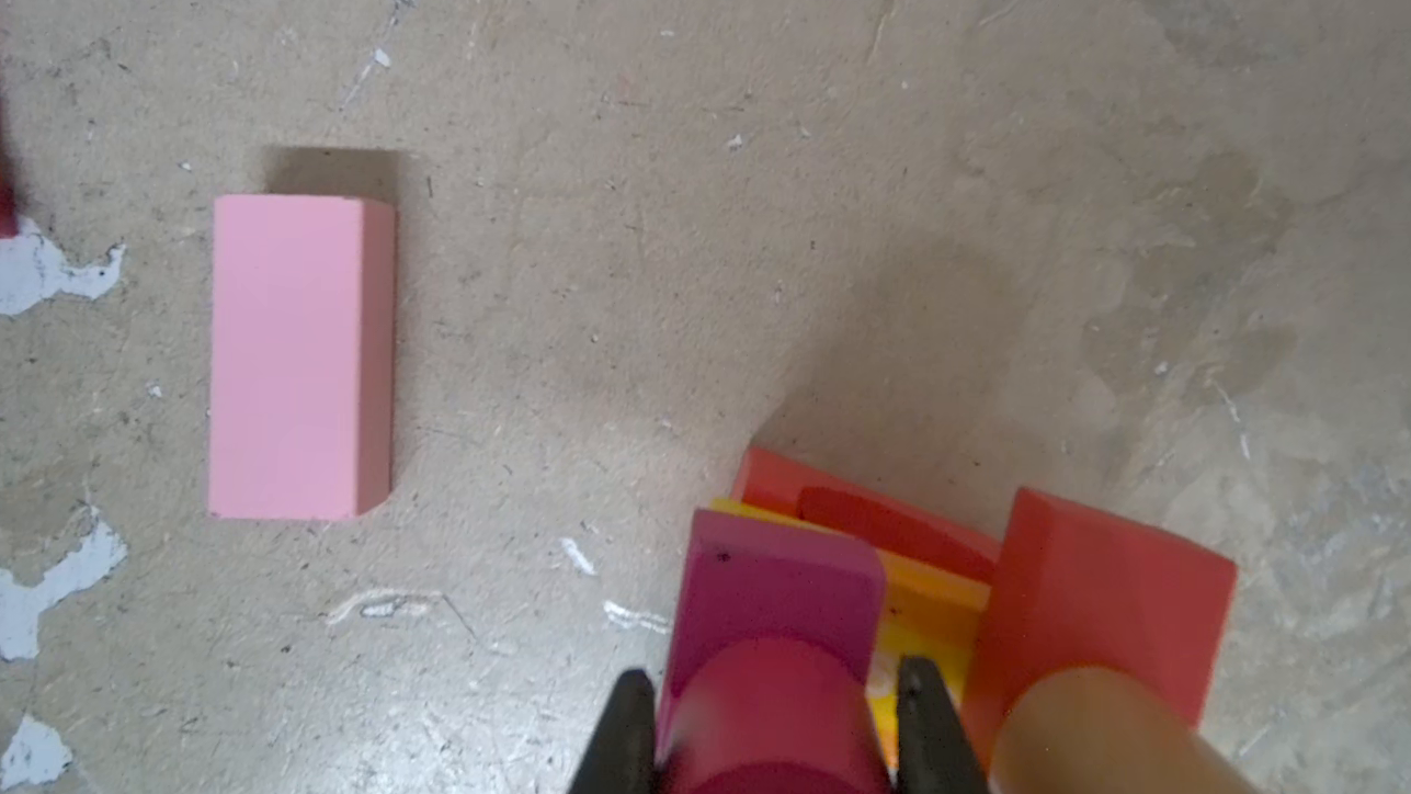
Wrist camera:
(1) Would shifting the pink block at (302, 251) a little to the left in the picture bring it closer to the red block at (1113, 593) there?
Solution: No
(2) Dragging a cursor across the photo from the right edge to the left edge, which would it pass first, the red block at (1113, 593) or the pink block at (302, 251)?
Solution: The red block
